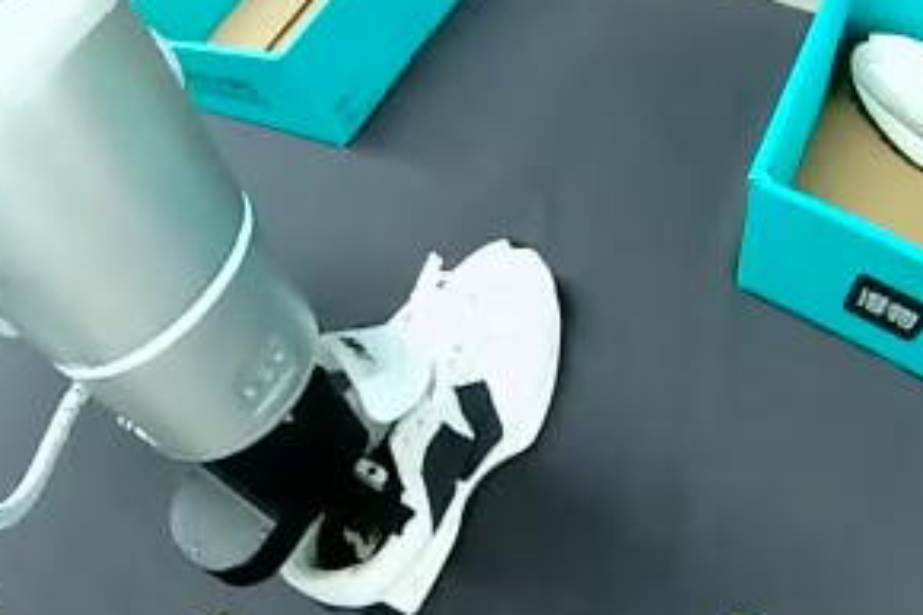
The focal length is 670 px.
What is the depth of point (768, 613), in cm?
40.7
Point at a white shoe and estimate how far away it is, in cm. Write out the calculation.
Location: (482, 320)
Opposite edges: (366, 607), (519, 250)
Span in pixels = sqrt((519 - 366)**2 + (607 - 250)**2) = 388 px
Actual span ~ 27.2 cm
Distance from the camera = focal length * actual span / span in pixels = 670 * 27.2 / 388 = 47.0 cm
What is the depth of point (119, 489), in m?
0.594
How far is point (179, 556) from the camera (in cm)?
55.0
